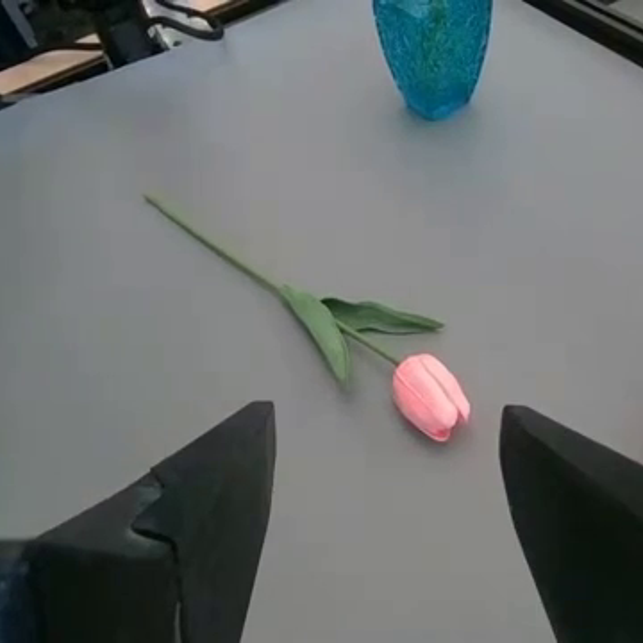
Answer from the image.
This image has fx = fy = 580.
Turn this photo 90° to the right: does the green leaf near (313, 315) end up below or above the vase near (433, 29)?
[A] above
[B] below
[A]
Which edge of the vase, right or left as the camera sees it, should a person grab to hold it at the end nearest the gripper?
[A] left
[B] right
[A]
If the photo were read like a map with north at the top, which of the vase or the green leaf would be further north?
[A] the vase
[B] the green leaf
[A]
If rows were numbered upward starting from the bottom edge, which of the green leaf or the vase would be in a higher-numbered row?
[A] the green leaf
[B] the vase
[B]
